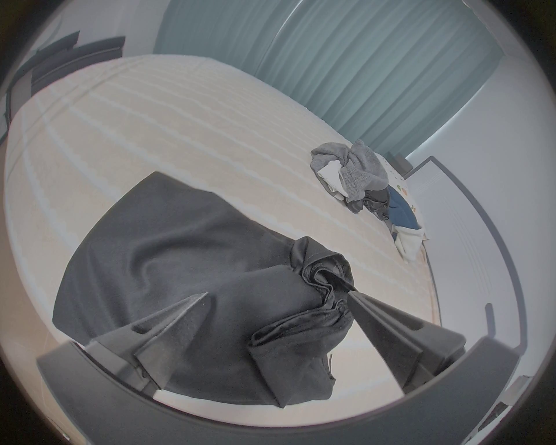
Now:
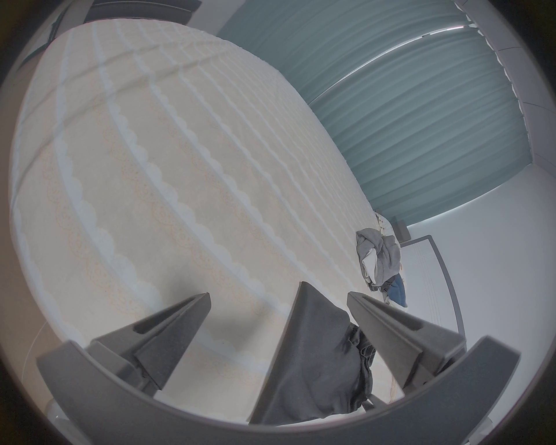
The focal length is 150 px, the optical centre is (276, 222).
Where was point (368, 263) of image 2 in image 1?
[329, 173]
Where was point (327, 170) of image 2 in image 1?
[257, 106]
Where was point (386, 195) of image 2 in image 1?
[370, 131]
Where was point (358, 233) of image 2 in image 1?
[313, 152]
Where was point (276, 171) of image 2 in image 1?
[158, 111]
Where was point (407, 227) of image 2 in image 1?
[406, 158]
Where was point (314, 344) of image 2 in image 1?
[147, 237]
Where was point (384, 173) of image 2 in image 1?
[357, 109]
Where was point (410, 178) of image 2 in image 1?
[386, 104]
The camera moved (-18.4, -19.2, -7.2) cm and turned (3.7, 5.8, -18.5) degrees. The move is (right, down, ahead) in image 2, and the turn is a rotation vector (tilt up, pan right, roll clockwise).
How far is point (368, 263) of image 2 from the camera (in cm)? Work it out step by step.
Match in image 1: (329, 173)
Lens distortion: too large to triangulate
Depth by eye ≈ 44.2 cm
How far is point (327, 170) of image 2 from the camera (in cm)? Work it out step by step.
Match in image 1: (257, 106)
Lens distortion: too large to triangulate
Depth by eye ≈ 55.6 cm
